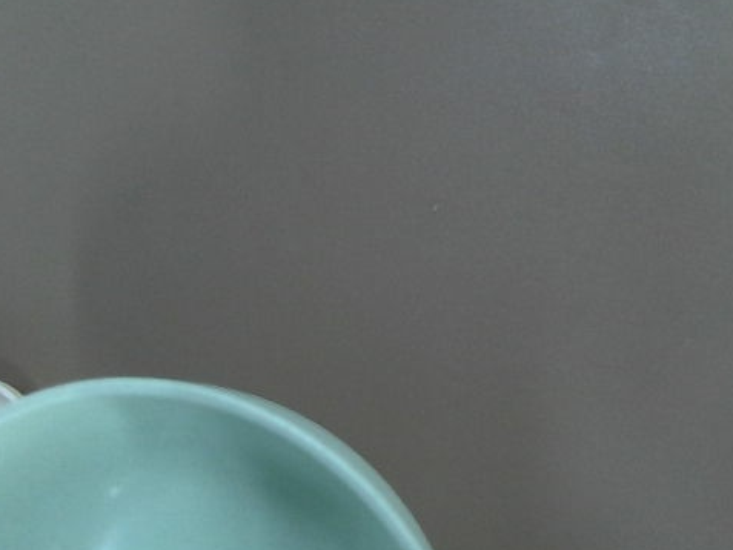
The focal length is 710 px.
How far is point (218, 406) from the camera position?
0.658 ft

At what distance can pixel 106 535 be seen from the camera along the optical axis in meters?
0.200

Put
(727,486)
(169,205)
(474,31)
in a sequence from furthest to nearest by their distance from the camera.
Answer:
1. (169,205)
2. (474,31)
3. (727,486)

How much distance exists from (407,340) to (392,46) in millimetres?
121

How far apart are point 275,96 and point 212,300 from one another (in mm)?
91

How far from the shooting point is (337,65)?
0.983 ft

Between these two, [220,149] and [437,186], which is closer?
[437,186]

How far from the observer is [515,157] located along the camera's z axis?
0.927 feet

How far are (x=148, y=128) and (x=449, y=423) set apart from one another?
0.181 metres

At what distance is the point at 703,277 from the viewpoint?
0.266 meters

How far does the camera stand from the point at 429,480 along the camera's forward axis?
0.283 metres

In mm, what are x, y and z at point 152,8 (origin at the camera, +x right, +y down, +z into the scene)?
(-93, -116, 318)

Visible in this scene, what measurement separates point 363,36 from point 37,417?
193mm

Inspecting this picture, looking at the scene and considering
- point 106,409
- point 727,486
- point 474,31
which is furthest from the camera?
point 474,31

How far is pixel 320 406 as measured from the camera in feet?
0.964

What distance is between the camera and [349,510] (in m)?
0.201

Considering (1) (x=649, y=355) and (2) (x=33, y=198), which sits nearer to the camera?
(1) (x=649, y=355)

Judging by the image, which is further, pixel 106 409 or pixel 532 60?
pixel 532 60

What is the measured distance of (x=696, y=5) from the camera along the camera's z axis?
0.271 meters

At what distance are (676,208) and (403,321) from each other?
0.115 metres

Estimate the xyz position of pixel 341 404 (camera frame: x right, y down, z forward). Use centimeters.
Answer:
(-1.0, 5.4, 29.2)

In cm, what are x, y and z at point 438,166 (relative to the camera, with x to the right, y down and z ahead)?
(2.9, -4.4, 28.9)

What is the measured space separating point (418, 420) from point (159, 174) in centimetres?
15.3
